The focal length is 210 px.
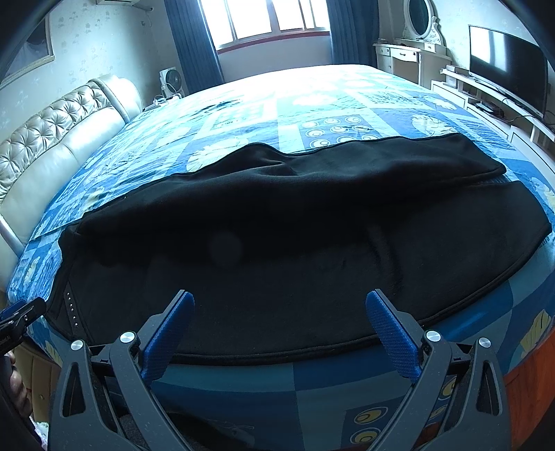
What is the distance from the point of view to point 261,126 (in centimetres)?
42.2

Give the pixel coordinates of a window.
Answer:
[263,17]

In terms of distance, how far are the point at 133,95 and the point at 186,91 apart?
128.3cm

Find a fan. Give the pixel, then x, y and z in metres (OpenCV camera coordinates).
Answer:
(170, 81), at (-1.339, -1.835, 1.828)

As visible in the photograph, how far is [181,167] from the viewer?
35.9 centimetres

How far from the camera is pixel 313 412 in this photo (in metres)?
0.109

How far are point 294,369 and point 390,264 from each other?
112 millimetres

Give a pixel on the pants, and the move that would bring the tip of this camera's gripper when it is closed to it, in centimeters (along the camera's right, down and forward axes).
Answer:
[295,243], offset (1.2, -2.7, 6.0)

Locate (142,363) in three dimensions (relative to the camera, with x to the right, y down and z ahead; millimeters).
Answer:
(-51, 48, 54)

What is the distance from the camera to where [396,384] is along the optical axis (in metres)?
0.108

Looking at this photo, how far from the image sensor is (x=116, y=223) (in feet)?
0.753

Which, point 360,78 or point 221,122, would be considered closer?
point 221,122

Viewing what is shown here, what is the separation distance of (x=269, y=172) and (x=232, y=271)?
0.381ft

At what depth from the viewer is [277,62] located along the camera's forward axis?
85.99 inches

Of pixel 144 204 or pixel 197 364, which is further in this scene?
pixel 144 204

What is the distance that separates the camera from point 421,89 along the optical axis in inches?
22.65

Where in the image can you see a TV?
(506, 80)

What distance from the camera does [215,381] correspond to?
0.415ft

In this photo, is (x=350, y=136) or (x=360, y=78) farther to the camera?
(x=360, y=78)

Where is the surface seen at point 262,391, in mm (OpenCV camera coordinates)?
(-13, 114, 120)

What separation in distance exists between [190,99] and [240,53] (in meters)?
1.881
